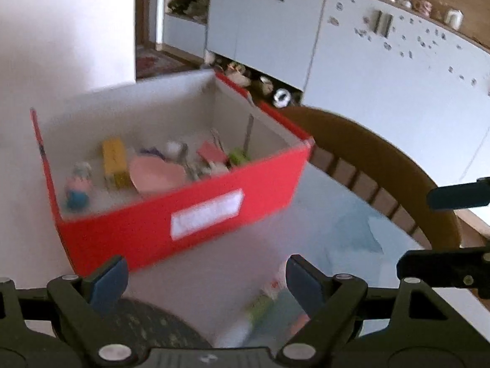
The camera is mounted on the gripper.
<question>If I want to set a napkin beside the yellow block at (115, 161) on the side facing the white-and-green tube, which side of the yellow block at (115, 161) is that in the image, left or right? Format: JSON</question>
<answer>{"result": "right"}</answer>
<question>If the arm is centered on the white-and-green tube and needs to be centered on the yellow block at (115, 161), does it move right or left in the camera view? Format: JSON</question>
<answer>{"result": "left"}</answer>
